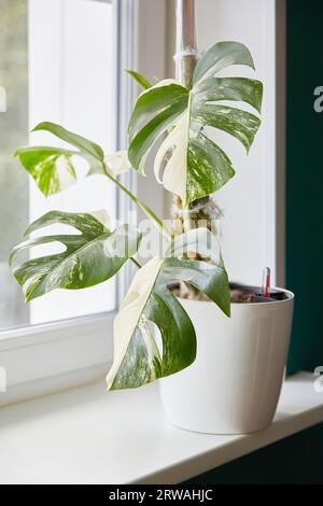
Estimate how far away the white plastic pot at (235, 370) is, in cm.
91.2
